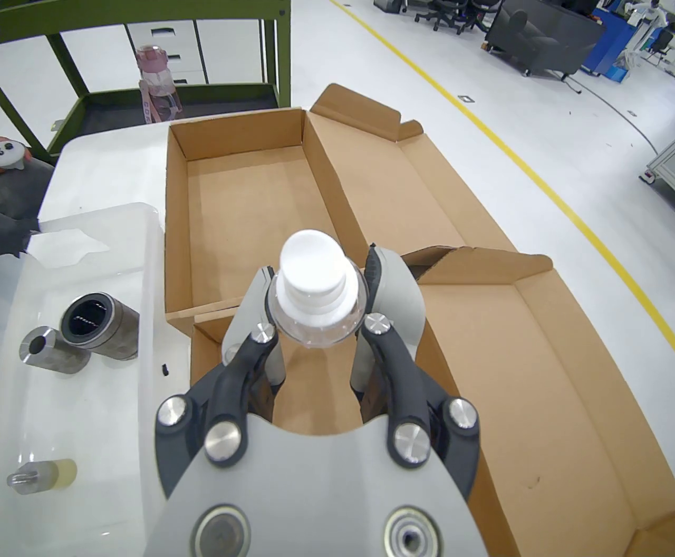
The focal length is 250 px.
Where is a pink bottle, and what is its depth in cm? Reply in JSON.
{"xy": [162, 105], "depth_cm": 72.0}
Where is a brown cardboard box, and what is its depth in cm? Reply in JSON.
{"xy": [575, 474], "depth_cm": 21.1}
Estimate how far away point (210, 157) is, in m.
0.426
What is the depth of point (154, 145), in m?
0.441
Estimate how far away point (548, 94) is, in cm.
214.5
